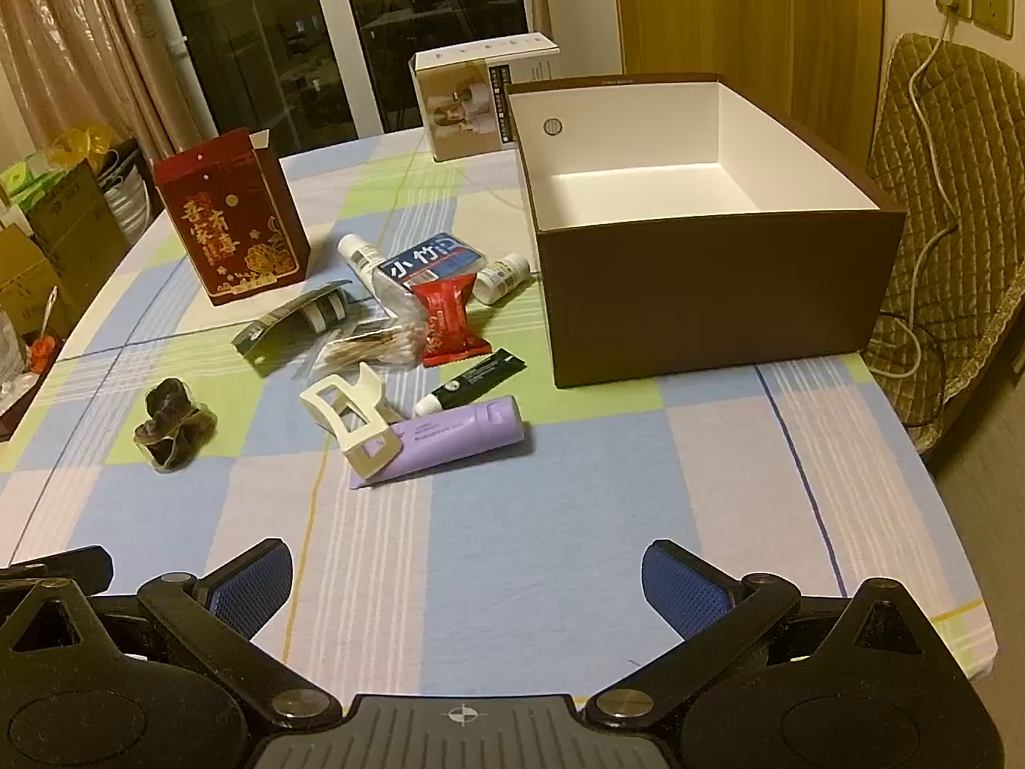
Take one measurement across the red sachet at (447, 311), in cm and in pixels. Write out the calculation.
Actual size ~ 6.3 cm
Edges: (441, 279), (458, 360)
Apparent size = sqrt((458 - 441)**2 + (360 - 279)**2) = 83 px
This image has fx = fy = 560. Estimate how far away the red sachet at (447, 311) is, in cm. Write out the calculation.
Depth = focal length * actual size / apparent size = 560 * 6.3 / 83 = 42.5 cm
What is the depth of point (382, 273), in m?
0.44
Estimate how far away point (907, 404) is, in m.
0.66
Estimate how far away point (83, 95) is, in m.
1.35
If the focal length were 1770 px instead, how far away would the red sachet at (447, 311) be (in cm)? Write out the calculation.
Depth = focal length * actual size / apparent size = 1770 * 6.3 / 83 = 134.3 cm
